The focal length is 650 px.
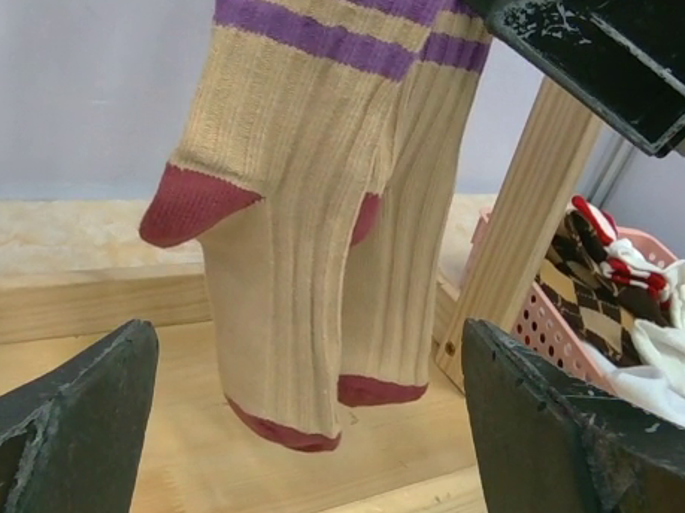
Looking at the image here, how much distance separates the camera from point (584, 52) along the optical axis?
23.6cm

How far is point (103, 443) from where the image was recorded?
0.361 ft

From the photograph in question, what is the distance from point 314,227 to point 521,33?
10.4cm

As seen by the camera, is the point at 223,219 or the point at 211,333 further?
the point at 211,333

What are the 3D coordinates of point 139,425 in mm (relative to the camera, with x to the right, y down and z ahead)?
(-43, 36, 134)

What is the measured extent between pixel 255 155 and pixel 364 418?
27.4 centimetres

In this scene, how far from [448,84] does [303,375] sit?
0.14 meters

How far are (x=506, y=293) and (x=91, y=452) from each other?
1.318ft

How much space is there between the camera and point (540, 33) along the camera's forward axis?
234 millimetres

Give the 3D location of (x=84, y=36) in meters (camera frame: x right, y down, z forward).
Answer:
(-0.228, -0.194, 0.553)

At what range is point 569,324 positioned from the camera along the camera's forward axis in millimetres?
508

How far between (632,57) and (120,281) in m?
0.35

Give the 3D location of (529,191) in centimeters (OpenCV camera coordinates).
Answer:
(12.7, -4.5, 44.9)

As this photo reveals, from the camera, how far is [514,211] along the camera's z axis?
45.9 cm

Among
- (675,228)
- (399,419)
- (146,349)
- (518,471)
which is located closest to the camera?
(518,471)

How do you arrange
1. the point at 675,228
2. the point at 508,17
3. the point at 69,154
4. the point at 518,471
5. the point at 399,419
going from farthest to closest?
the point at 675,228 > the point at 69,154 > the point at 399,419 > the point at 508,17 > the point at 518,471

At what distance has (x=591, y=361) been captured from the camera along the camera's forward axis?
466mm

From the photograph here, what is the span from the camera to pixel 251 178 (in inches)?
9.73

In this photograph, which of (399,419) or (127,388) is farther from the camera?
(399,419)

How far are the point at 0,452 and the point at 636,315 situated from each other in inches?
20.88

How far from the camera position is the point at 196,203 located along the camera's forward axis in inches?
9.67

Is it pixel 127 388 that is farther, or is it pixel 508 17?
pixel 508 17

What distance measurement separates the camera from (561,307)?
1.715ft
